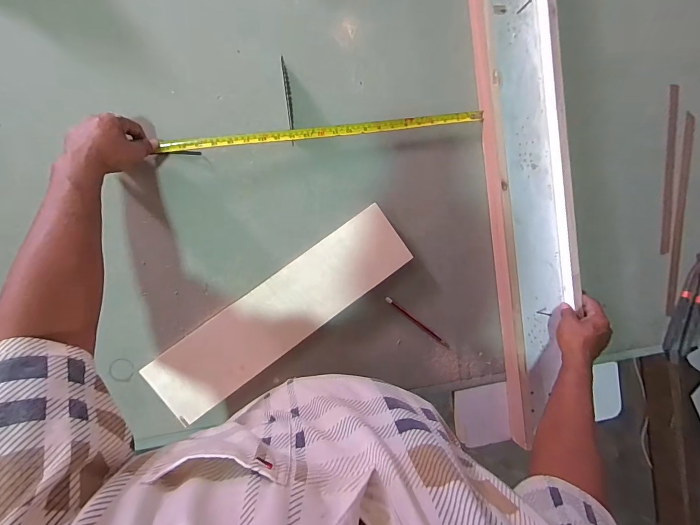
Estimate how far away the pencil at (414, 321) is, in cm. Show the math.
Edge pixels: (385, 297), (449, 348)
Actual span across the view: about 15.1 cm
Span in the image = sqrt((449 - 385)^2 + (348 - 297)^2) = 82 px
Focal length: about 350 px
Distance = focal length * actual span / span in the image = 350 * 15.1 / 82 = 64.5 cm
